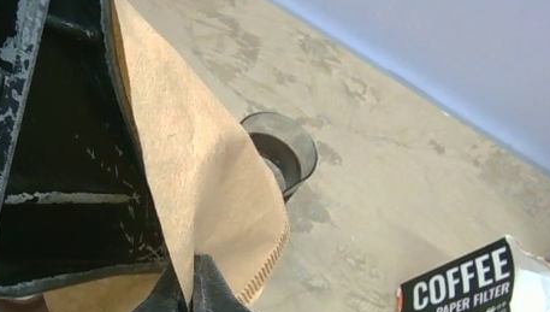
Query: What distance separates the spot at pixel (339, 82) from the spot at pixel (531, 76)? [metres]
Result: 0.236 m
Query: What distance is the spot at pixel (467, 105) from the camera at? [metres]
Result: 0.771 m
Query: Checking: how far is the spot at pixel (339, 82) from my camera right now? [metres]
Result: 0.711 m
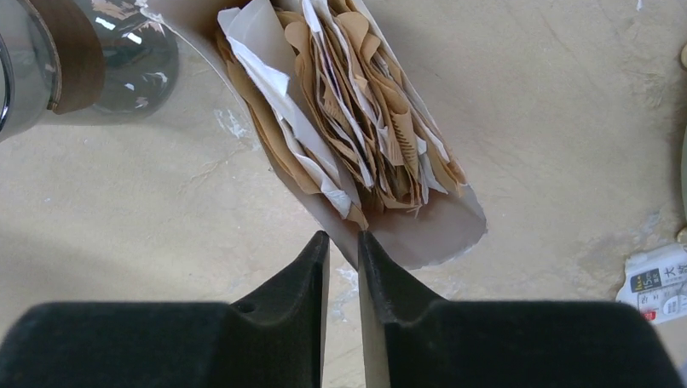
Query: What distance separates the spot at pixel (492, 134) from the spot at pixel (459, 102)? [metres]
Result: 0.035 m
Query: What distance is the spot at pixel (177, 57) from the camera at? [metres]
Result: 0.239 m
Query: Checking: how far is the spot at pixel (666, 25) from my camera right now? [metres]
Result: 0.247 m
